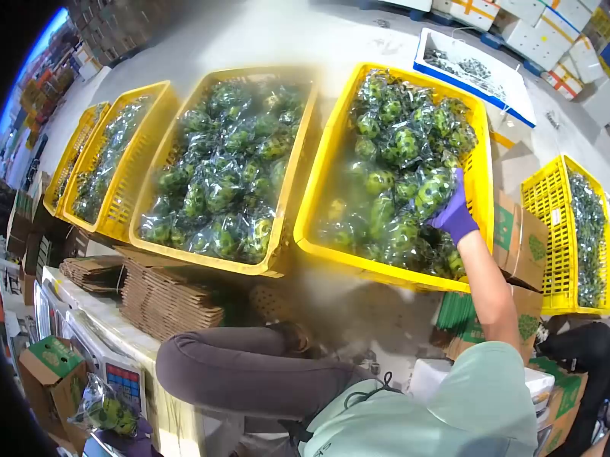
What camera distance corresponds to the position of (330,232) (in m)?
0.461

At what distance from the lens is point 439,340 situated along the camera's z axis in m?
0.561

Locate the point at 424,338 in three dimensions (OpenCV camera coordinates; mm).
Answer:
(367, 353, 611)

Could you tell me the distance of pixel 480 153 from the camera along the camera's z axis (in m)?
0.466

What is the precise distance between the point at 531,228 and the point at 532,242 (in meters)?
0.051

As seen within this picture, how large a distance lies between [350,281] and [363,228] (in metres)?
0.247

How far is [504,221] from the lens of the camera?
509 mm

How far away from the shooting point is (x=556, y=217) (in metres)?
0.458

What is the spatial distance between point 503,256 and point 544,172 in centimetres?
49.2

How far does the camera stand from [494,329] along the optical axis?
9.37 inches

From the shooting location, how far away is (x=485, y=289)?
0.900 ft

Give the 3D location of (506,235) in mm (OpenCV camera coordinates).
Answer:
(581, 18, 497)

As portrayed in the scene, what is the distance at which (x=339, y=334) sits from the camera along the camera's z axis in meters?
0.657

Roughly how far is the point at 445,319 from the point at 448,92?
0.707m

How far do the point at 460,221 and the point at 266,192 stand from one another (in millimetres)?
413

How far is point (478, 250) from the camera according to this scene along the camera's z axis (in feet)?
1.007

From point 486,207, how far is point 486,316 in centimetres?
27.6

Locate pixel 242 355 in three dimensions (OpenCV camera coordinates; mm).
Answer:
(-113, 210, 346)
